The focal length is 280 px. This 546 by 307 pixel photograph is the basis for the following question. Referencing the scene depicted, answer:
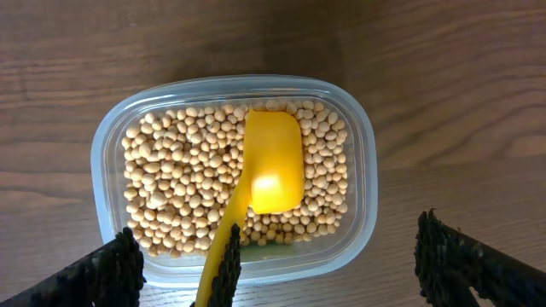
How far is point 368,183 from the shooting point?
16.2 cm

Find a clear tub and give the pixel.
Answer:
[363,153]

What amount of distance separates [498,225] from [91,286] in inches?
12.05

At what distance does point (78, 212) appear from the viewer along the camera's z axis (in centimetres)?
22.3

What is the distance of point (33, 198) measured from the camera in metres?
0.22

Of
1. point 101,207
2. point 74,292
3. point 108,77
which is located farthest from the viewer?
point 108,77

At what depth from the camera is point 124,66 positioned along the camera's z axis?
21.3cm

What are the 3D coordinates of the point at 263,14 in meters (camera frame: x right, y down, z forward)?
(-0.006, -0.108, 0.216)

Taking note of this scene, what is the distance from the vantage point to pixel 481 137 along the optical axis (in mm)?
236

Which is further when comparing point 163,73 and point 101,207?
point 163,73

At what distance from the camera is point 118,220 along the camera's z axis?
0.524 ft

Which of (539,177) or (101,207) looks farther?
(539,177)

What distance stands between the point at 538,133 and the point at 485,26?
104 mm

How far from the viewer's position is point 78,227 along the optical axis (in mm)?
224

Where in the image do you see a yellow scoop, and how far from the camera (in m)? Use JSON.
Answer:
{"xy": [273, 166], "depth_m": 0.153}

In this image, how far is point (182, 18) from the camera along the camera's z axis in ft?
0.70

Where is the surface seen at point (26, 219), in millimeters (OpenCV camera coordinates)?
(-197, 54, 221)

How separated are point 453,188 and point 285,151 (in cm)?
17.6

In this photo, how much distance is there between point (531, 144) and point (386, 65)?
0.15 m
